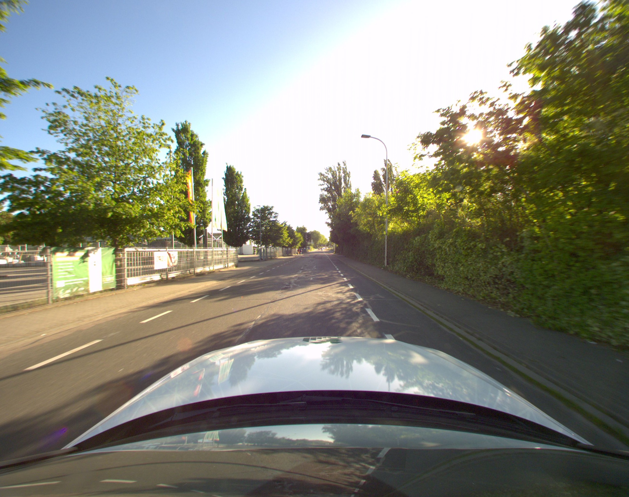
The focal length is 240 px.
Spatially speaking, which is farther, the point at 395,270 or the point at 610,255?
the point at 395,270

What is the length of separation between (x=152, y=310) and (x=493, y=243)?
912cm

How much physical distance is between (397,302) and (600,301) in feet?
12.0

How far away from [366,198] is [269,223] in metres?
18.0

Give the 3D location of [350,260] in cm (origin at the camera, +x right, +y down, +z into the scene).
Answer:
(373, 157, 2754)

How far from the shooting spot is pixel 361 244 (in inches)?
1038

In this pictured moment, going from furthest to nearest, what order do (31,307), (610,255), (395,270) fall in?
(395,270) > (31,307) > (610,255)

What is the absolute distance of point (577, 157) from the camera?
3.57 meters

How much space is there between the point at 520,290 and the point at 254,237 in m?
33.9

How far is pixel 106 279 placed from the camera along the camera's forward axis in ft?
27.7

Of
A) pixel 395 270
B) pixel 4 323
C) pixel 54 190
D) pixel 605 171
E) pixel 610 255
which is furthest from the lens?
pixel 395 270

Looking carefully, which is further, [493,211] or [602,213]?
[493,211]

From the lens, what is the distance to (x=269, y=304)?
649 centimetres

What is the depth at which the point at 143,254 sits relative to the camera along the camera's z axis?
10.5 meters

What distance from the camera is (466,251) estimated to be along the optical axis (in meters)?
7.19

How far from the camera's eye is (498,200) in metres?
5.61

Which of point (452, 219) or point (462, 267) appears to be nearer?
point (462, 267)

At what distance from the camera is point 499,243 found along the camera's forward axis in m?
5.87

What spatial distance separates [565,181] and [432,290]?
4.43 metres

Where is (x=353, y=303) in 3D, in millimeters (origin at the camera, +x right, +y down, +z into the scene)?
(950, 1514, 6378)

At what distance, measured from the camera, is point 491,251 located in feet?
20.1

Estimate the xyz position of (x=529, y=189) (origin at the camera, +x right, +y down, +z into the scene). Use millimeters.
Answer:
(4139, -1111, 4622)

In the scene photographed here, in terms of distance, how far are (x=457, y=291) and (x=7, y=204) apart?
15.0m
